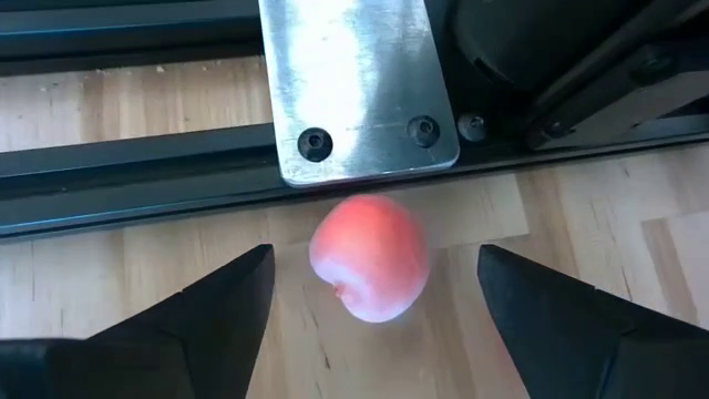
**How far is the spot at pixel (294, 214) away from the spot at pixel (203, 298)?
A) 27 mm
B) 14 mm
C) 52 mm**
C)

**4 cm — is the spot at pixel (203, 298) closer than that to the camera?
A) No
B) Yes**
A)

